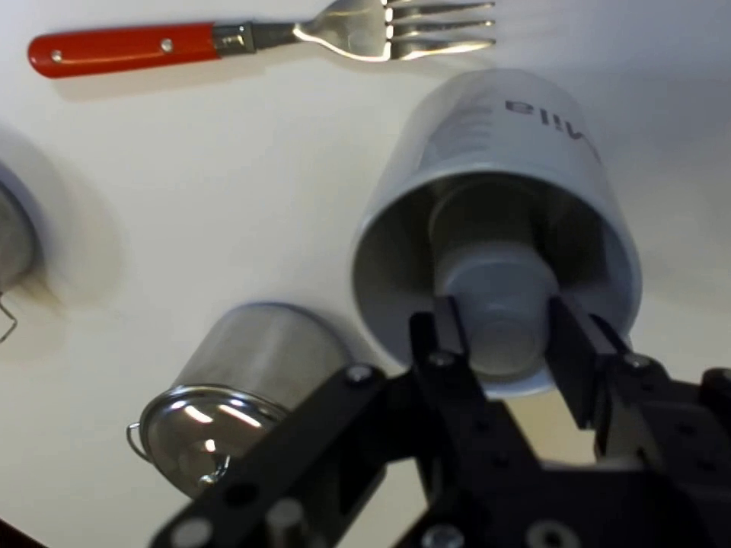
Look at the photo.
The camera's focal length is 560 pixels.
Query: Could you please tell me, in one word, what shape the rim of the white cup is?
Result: Round
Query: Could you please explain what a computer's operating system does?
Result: An operating system manages a computer's hardware and lets other programs run on it.
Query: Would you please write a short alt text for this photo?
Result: A black gripper holds a pale cylindrical object at the mouth of a white cup, with a fork and shiny metal pots nearby on a white surface.
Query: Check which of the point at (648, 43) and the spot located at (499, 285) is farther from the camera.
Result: the point at (648, 43)
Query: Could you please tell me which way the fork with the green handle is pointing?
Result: The fork's handle is actually red, and its tines point to the right.
